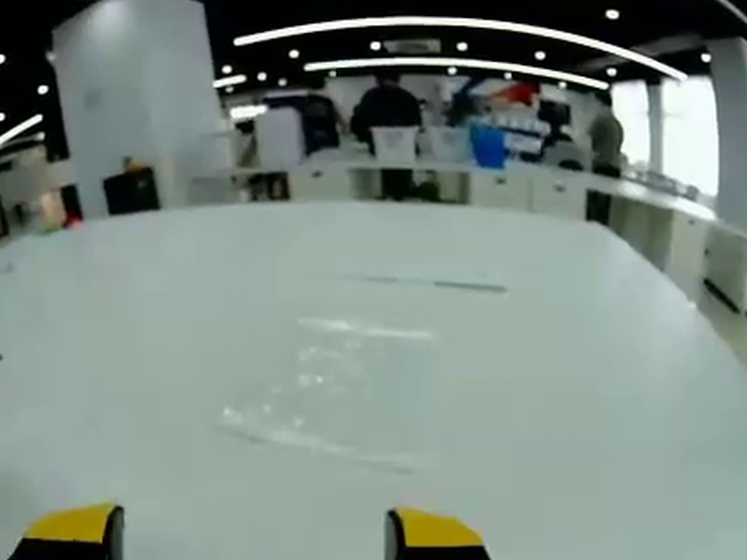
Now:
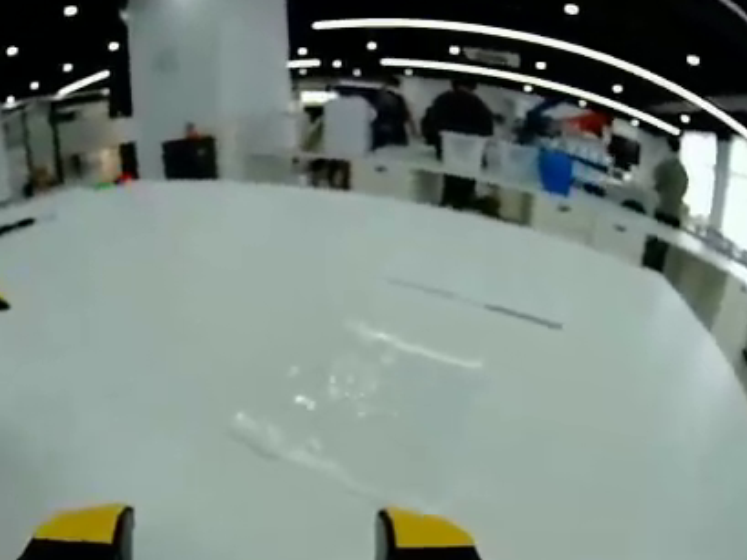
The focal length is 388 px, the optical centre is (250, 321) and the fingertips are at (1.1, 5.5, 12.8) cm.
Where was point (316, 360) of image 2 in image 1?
[284, 355]
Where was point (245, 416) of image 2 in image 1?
[230, 410]
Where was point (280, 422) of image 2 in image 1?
[260, 411]
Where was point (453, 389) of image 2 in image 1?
[415, 361]
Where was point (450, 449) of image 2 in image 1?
[419, 411]
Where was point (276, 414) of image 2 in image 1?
[255, 406]
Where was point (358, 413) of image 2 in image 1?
[331, 394]
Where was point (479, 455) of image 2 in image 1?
[447, 411]
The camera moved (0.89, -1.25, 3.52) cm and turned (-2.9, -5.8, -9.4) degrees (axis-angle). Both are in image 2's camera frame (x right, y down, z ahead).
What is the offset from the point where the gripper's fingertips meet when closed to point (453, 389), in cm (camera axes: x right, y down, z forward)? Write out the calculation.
Same point in image 1: (415, 361)
Lens distortion: too large to triangulate
Depth ≈ 31.9 cm
Right of the camera ≈ 18.7 cm
Down from the camera ≈ 6.2 cm
Offset = (right, down, depth) - fingertips = (18.7, 6.2, 31.9) - (1.1, 5.5, 12.8) = (17.6, 0.7, 19.1) cm
Between the fingers? no
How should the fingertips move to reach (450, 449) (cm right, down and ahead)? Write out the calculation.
Same point in image 1: (419, 411)
Lens distortion: too large to triangulate
Depth ≈ 25.8 cm
Right of the camera ≈ 15.3 cm
Down from the camera ≈ 9.8 cm
Offset = (right, down, depth) - fingertips = (15.3, 9.8, 25.8) - (1.1, 5.5, 12.8) = (14.2, 4.3, 13.0) cm
Between the fingers? no
